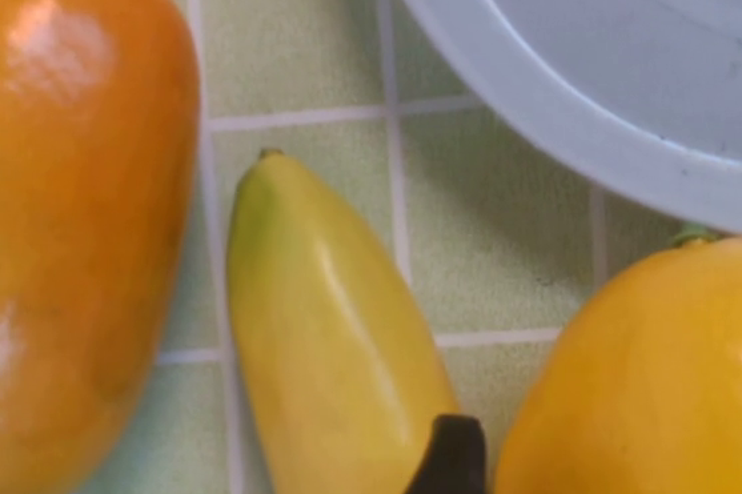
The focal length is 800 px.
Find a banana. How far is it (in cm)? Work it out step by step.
Position in the image: (332, 378)
Opposite edges: (246, 387), (432, 337)
Size in pixels = sqrt((432 - 246)^2 + (387 - 337)^2) = 193 px
Physical size: about 3.8 cm
Depth = focal length * physical size / size in pixels = 800 * 3.8 / 193 = 15.8 cm
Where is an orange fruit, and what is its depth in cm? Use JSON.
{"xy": [80, 245], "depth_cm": 14.0}
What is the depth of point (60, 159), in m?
0.14
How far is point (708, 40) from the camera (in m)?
0.16
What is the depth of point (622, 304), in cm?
12.6
